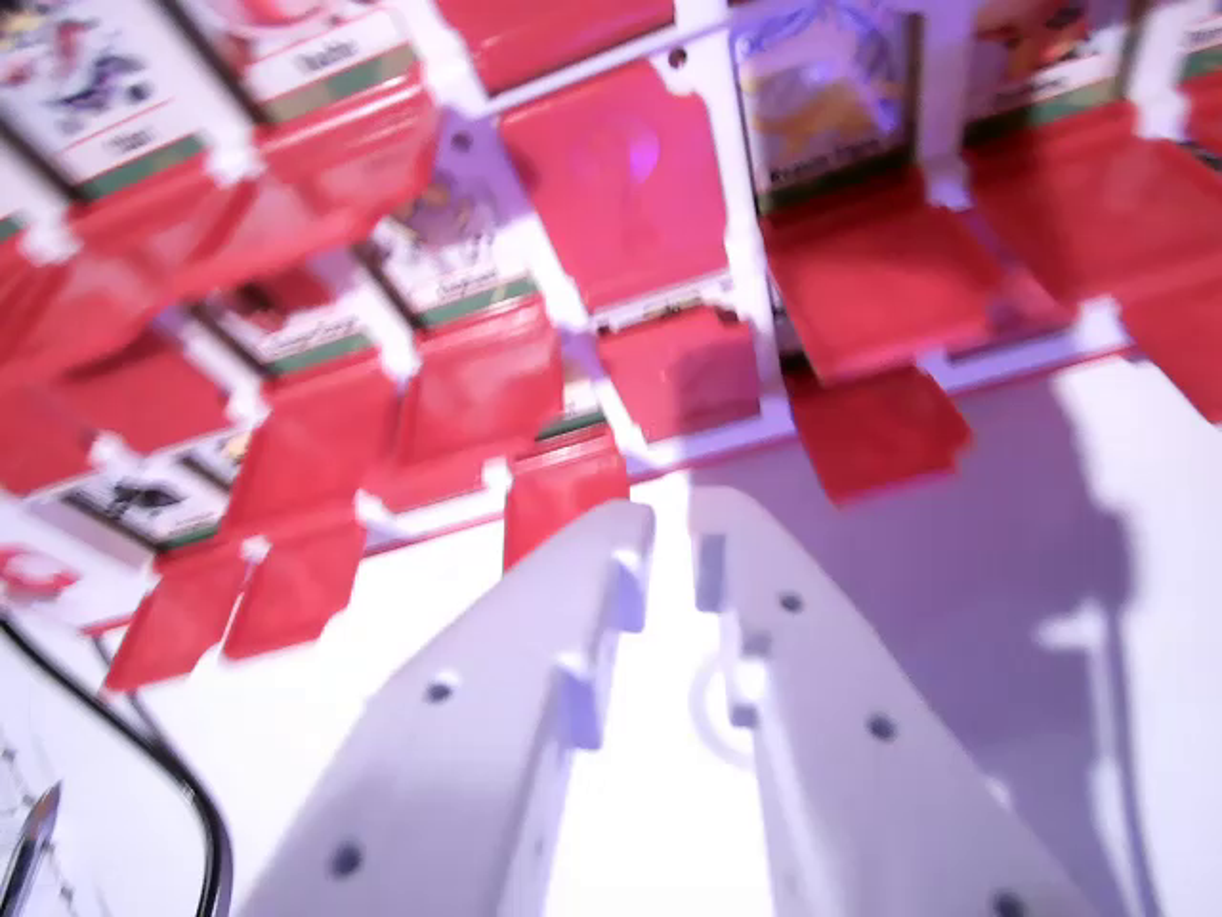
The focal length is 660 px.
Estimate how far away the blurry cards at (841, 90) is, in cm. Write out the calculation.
Actual size ~ 2.3 cm
Edges: (744, 107), (907, 79)
Size in pixels = sqrt((907 - 744)**2 + (107 - 79)**2) = 165 px
Distance from the camera = focal length * actual size / size in pixels = 660 * 2.3 / 165 = 9.2 cm
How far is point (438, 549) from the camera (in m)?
0.174
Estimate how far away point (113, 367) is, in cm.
11.3
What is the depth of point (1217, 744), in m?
0.154
